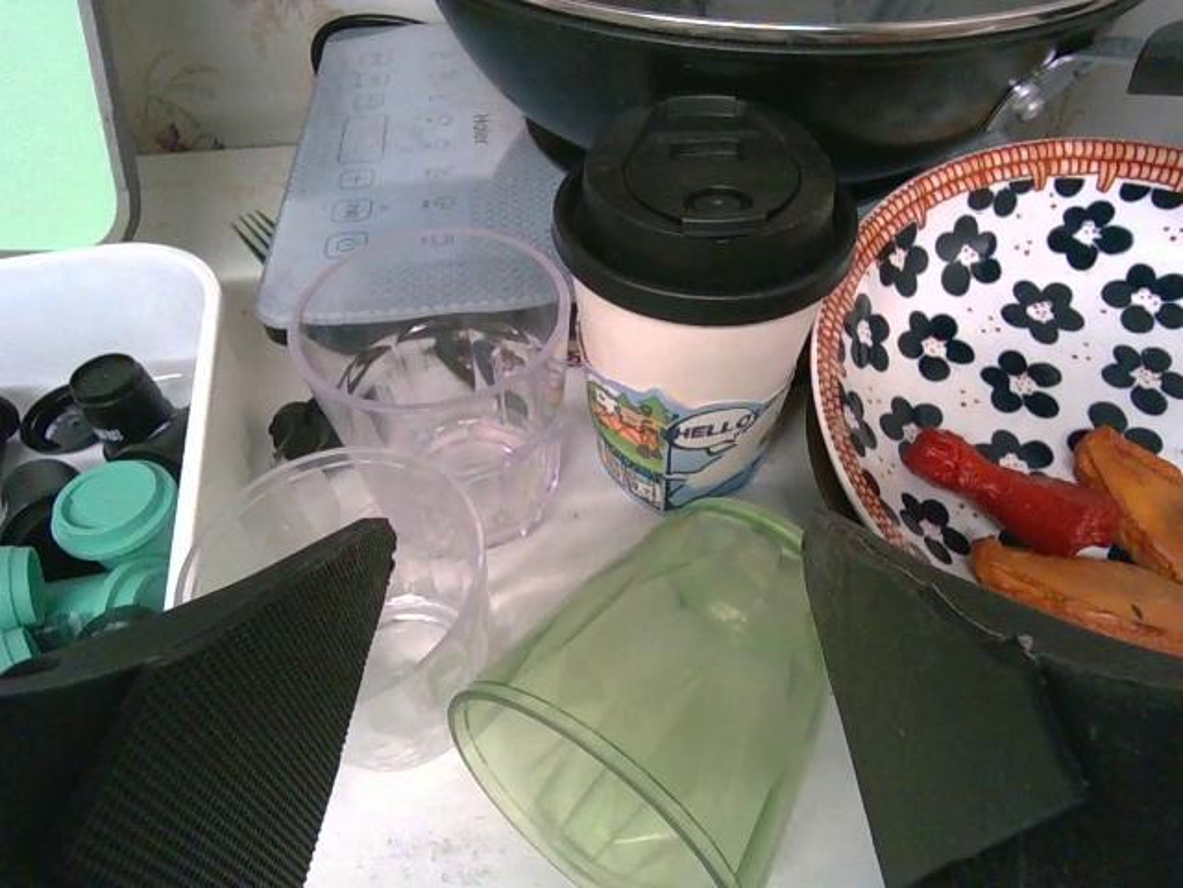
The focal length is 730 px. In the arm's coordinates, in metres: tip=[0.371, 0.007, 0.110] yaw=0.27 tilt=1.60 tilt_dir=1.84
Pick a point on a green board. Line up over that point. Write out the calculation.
Green board: pixel (67, 176)
Where the gripper would land: (581, 655)
Offset right in the image ≈ -0.207 m
Offset up in the image ≈ 0.187 m
Image right, in the arm's axes = (cos(yaw), sin(yaw)) = (cos(0.27), sin(0.27)) = (0.964, 0.267)
Image up, in the arm's axes = (-sin(yaw), cos(yaw)) = (-0.267, 0.964)
Move = offset right × image right + offset up × image up = -0.207 × (0.964, 0.267) + 0.187 × (-0.267, 0.964) = (-0.249, 0.125) m
Target = tip + move = (0.371, 0.007) + (-0.249, 0.125) = (0.122, 0.132) m
Length of the move = √((-0.249)² + 0.125²) = 0.279 m
Lined up before the move (within 0.02 m)? 0.279 ≥ 0.02, so no
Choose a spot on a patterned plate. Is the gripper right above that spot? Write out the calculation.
Patterned plate: pixel (1004, 313)
Where the gripper would land: (581, 655)
Offset right in the image ≈ 0.155 m
Offset up in the image ≈ 0.130 m
Image right, in the arm's axes = (cos(yaw), sin(yaw)) = (cos(0.27), sin(0.27)) = (0.964, 0.267)
Image up, in the arm's axes = (-sin(yaw), cos(yaw)) = (-0.267, 0.964)
Move = offset right × image right + offset up × image up = 0.155 × (0.964, 0.267) + 0.130 × (-0.267, 0.964) = (0.115, 0.167) m
Target = tip + move = (0.371, 0.007) + (0.115, 0.167) = (0.486, 0.174) m
Length of the move = √(0.115² + 0.167²) = 0.203 m
Lined up (within 0.02 m)? 0.203 ≥ 0.02, so no
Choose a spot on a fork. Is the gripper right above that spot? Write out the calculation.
Fork: pixel (256, 226)
Where the gripper would land: (581, 655)
Offset right in the image ≈ -0.177 m
Offset up in the image ≈ 0.256 m
Image right, in the arm's axes = (cos(yaw), sin(yaw)) = (cos(0.27), sin(0.27)) = (0.964, 0.267)
Image up, in the arm's axes = (-sin(yaw), cos(yaw)) = (-0.267, 0.964)
Move = offset right × image right + offset up × image up = -0.177 × (0.964, 0.267) + 0.256 × (-0.267, 0.964) = (-0.239, 0.200) m
Target = tip + move = (0.371, 0.007) + (-0.239, 0.200) = (0.132, 0.207) m
Length of the move = √((-0.239)² + 0.200²) = 0.312 m
Lined up (within 0.02 m)? 0.312 ≥ 0.02, so no
